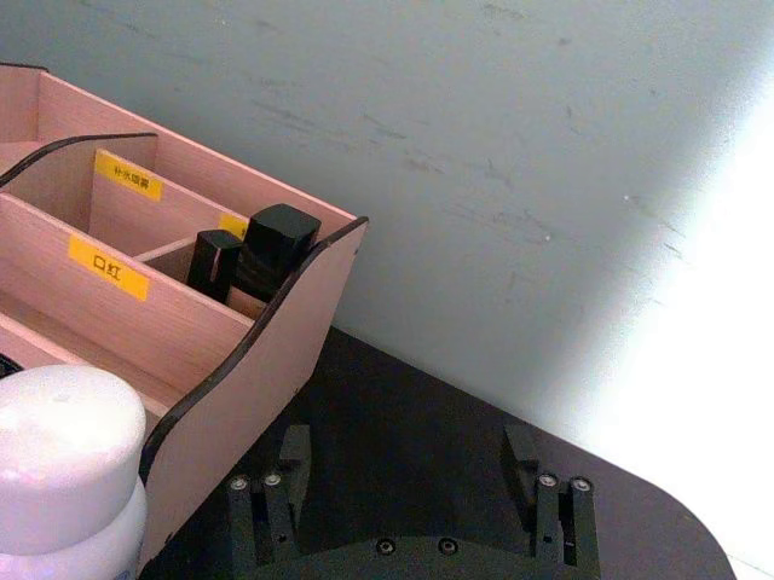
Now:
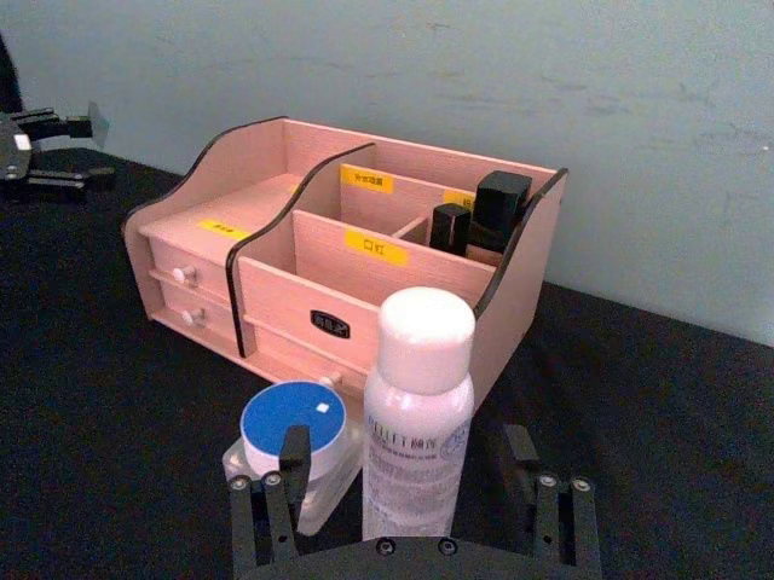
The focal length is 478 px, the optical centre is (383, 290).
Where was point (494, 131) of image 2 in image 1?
[307, 157]
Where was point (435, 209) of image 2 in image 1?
[201, 234]
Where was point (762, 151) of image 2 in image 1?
[545, 241]
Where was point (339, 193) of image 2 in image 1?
[90, 186]
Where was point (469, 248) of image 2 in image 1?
[232, 290]
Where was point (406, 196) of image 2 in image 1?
[176, 209]
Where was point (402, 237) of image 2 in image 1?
[151, 260]
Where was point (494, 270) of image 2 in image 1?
[251, 325]
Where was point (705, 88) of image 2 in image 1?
[508, 170]
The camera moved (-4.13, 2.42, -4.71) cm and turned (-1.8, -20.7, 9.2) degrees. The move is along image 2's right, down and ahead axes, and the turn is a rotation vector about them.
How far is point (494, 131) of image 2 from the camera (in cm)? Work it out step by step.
Match in image 1: (307, 157)
Lens distortion: small
Corrected for the turn = (307, 157) rotated by (1.8, 20.7, -9.2) degrees = (459, 141)
Disparity in x = 459 - 494 = -35 px
Pixels from centre = 459 - 383 = 76 px
Depth = (focal length * move right - pixels from centre * move ahead) / disparity = (478 * (-4.13) - 76 * (-4.71)) / (-35) = (-1974.14 - (-357.96)) / (-35) = -1616.18 / (-35) = 46.2 cm
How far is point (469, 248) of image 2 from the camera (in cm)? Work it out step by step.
Match in image 1: (232, 290)
Lens distortion: small
Corrected for the turn = (232, 290) rotated by (1.8, 20.7, -9.2) degrees = (409, 285)
Disparity in x = 409 - 469 = -60 px
Pixels from centre = 409 - 383 = 26 px
Depth = (focal length * move right - pixels from centre * move ahead) / disparity = (478 * (-4.13) - 26 * (-4.71)) / (-60) = (-1974.14 - (-122.46)) / (-60) = -1851.68 / (-60) = 30.9 cm
